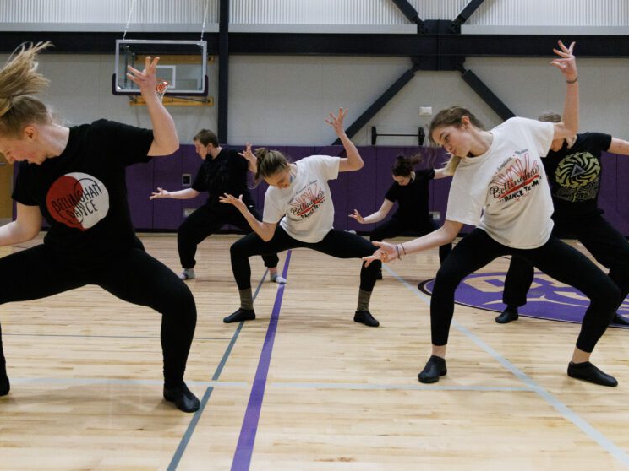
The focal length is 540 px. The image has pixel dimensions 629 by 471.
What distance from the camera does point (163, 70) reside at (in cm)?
1203

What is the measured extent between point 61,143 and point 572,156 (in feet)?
11.0

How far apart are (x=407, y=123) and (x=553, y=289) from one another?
8482 millimetres

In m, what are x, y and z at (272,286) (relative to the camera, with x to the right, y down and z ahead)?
(-0.46, 0.56, 5.94)

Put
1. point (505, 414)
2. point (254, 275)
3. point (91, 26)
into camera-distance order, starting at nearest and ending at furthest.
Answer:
1. point (505, 414)
2. point (254, 275)
3. point (91, 26)

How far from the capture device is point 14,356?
298 centimetres

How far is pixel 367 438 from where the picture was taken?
203cm

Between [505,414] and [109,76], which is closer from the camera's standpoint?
[505,414]

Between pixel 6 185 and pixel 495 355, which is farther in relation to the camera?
pixel 6 185

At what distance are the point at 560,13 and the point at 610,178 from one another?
4.19 metres

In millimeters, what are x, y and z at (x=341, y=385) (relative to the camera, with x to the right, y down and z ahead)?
(131, 731, 2657)

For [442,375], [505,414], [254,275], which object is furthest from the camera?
[254,275]

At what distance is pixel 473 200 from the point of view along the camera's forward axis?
274 cm

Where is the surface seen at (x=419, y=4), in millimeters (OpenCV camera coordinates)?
(2561, -5662, 13474)

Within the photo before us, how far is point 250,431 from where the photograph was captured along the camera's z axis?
6.74 feet

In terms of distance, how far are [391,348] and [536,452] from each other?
1.49 m

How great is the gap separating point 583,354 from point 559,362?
1.17 feet

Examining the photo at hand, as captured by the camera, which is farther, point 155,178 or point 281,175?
point 155,178

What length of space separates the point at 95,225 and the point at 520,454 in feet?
6.03

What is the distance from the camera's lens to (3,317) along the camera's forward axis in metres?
3.99

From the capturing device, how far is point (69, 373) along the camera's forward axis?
2.73m

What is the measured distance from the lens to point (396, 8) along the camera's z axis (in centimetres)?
1346

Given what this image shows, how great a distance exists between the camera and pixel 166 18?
43.5 feet
